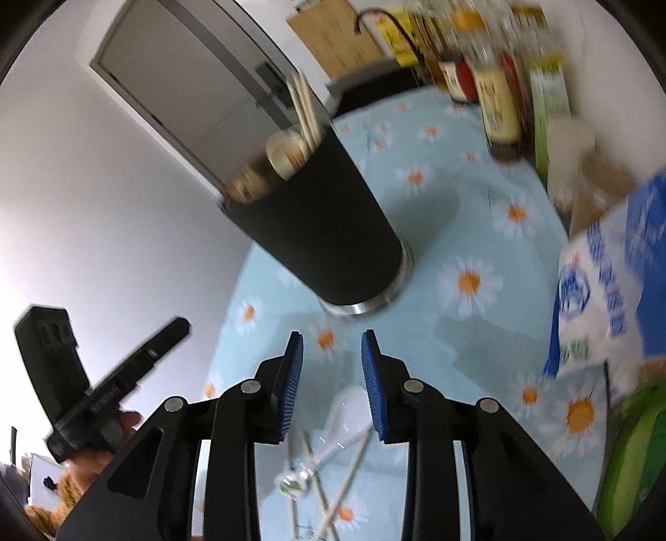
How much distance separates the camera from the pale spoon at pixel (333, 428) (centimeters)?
Approximately 20.3 centimeters.
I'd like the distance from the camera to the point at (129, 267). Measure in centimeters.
Maybe 103.7 centimeters.
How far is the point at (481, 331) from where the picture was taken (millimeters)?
The depth is 180 millimeters.
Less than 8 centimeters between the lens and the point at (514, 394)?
No.
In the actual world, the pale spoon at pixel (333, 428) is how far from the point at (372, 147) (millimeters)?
Somewhere around 452 millimeters.
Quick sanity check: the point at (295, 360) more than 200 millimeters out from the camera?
No.
